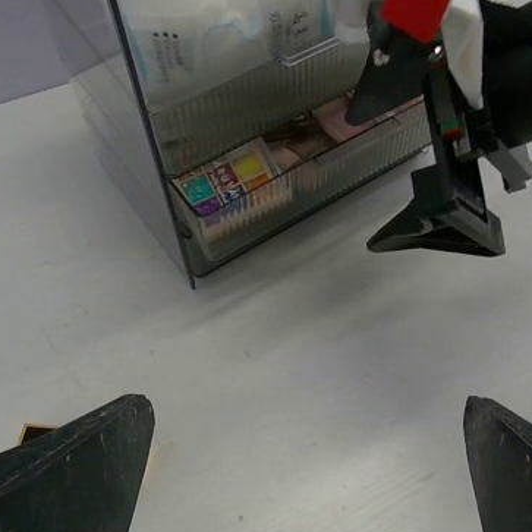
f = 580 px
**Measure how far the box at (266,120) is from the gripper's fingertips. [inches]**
10.9

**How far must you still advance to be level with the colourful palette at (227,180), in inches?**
9.4

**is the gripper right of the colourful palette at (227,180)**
yes

